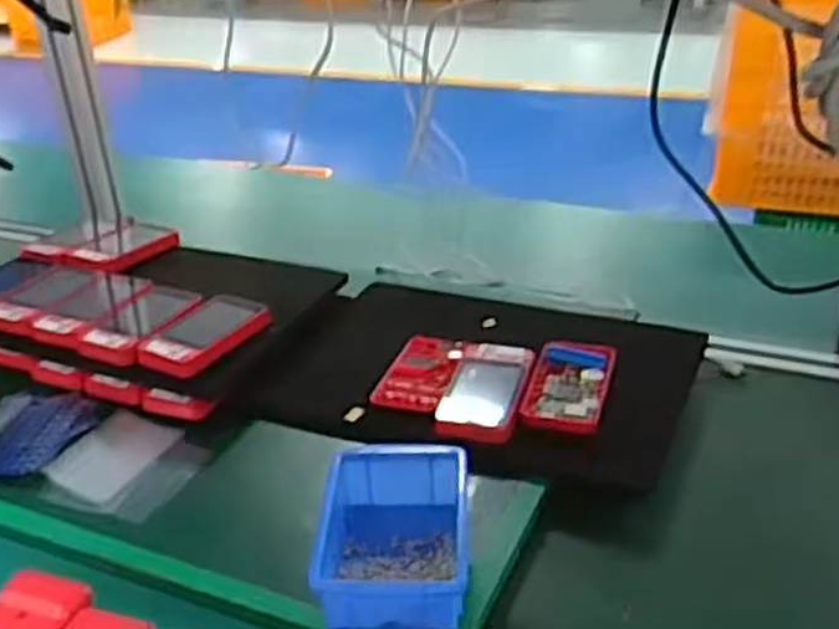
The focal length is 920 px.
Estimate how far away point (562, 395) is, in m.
0.785
